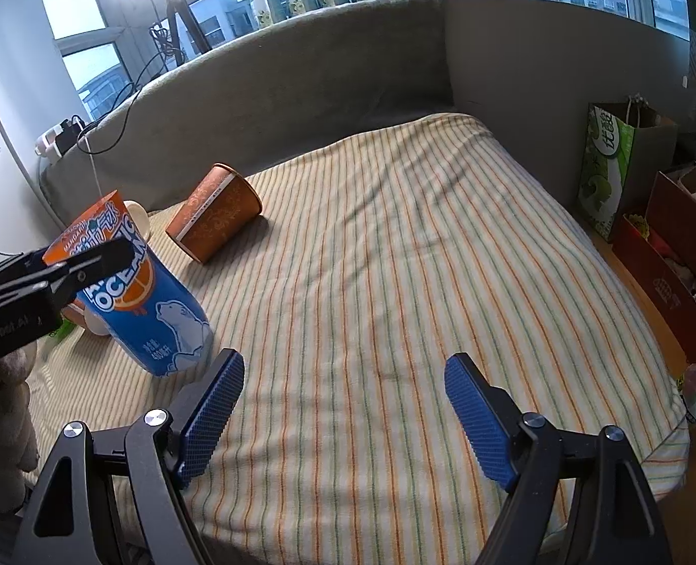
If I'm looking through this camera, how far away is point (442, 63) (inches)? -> 13.7 inches
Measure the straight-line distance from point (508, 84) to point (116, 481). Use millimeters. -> 643 millimeters
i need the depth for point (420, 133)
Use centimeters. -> 33.2 centimeters
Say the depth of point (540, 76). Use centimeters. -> 34.2 centimeters
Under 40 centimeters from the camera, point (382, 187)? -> Yes
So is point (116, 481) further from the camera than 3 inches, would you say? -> Yes
